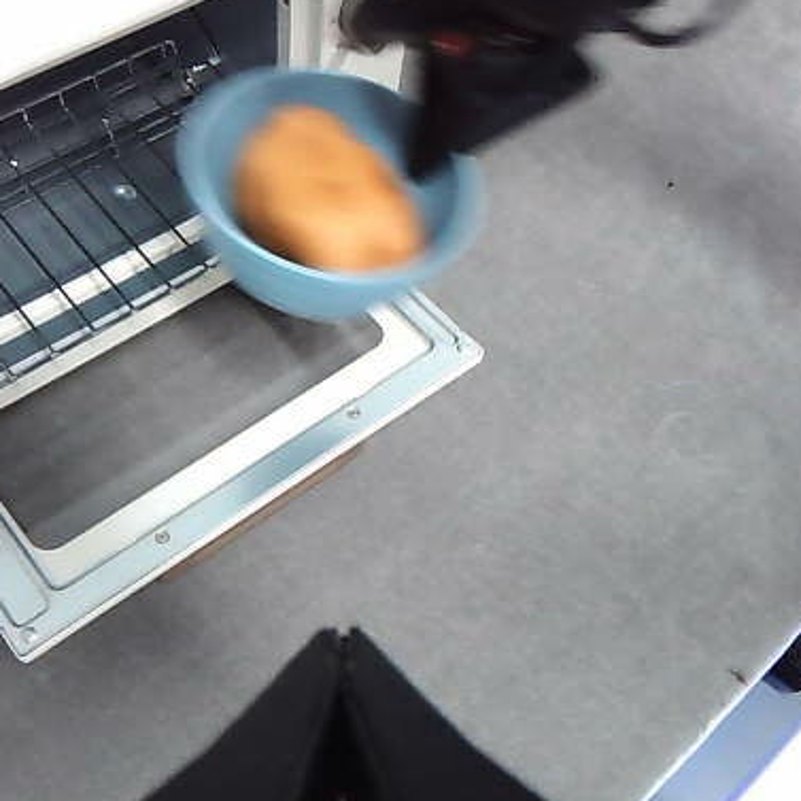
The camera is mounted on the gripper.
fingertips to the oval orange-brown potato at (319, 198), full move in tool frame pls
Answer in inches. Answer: left by 0.4 / up by 1.3 / forward by 13.5
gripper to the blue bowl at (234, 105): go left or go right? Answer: left
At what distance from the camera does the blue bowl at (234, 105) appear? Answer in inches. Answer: 17.9
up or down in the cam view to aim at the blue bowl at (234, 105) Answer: up
